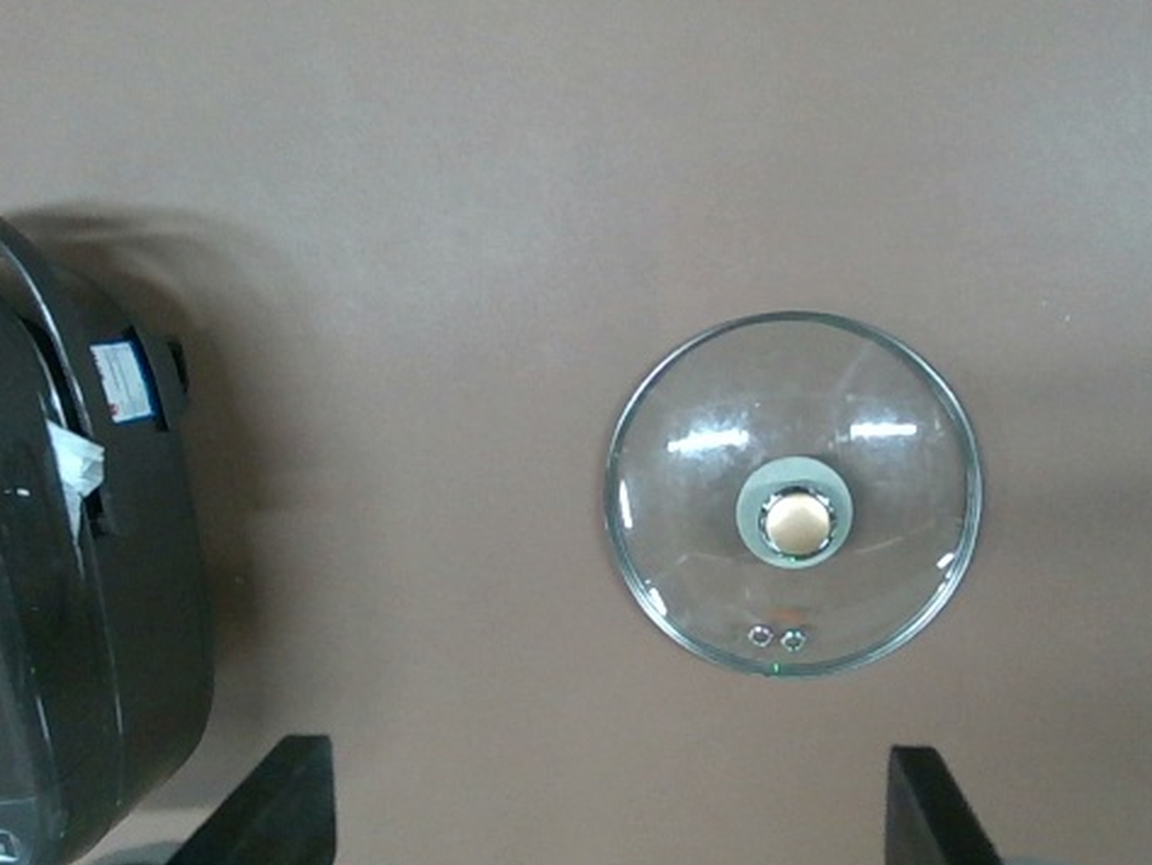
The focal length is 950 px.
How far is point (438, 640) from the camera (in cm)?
64.0
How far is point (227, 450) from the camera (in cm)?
62.8
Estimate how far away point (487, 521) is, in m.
0.626
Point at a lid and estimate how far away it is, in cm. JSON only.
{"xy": [795, 477], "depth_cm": 56.8}
